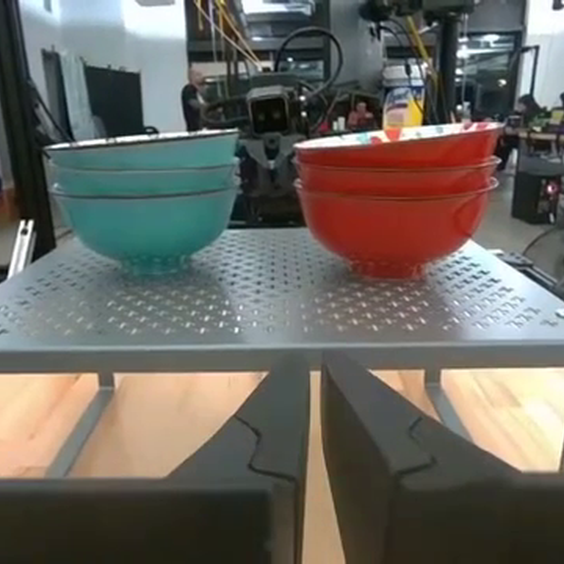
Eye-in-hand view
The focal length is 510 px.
<question>how much to nudge the hand left or right for the blue-green bowl at <148, 232>
No need to be exact. Tell me briefly.</question>
<answer>Estimate: 8 cm to the left.</answer>
<question>lateral offset of the red bowl at <390, 234> from the gripper fingers? No need to be exact. Tell me briefly.</question>
<answer>For the red bowl at <390, 234>: 5 cm to the right.</answer>
<question>how far till the fingertips are even with the blue-green bowl at <148, 232>
No need to be exact. Tell me briefly.</question>
<answer>Something like 18 cm.</answer>
<question>In this picture, how far from the camera is the red bowl at <390, 234>? No need to be exact. Tell me briefly.</question>
<answer>I'd say 26 cm.</answer>
